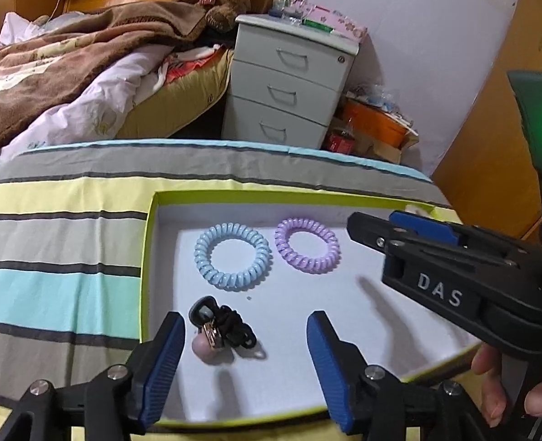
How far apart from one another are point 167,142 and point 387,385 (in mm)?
291

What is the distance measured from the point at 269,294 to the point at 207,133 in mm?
1058

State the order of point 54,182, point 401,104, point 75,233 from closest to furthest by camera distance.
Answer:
point 75,233
point 54,182
point 401,104

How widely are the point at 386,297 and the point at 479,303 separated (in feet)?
0.483

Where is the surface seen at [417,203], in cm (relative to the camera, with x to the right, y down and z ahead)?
(15.2, -2.0, 26.1)

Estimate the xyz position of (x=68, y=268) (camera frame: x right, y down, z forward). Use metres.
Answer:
(-0.143, 0.032, 0.159)

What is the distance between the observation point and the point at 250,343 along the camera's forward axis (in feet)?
0.495

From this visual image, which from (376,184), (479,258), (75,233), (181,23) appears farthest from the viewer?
(181,23)

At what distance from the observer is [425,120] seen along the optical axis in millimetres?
1187

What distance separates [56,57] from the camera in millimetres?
625

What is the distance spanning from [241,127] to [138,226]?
908 millimetres

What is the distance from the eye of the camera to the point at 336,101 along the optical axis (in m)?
0.867

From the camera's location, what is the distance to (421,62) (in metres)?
1.016

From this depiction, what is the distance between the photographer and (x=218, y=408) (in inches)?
5.05

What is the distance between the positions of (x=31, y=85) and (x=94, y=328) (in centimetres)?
74.8

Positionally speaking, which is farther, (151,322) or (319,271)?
(319,271)

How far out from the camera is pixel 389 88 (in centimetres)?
113.2

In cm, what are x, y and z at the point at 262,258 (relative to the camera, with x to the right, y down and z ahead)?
(-0.6, 2.7, 19.7)

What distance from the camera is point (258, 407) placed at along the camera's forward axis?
0.438 ft

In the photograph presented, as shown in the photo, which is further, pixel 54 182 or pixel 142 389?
pixel 54 182

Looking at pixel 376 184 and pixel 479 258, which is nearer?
pixel 479 258

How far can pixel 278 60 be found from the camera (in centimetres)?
81.7

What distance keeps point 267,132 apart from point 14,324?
998mm
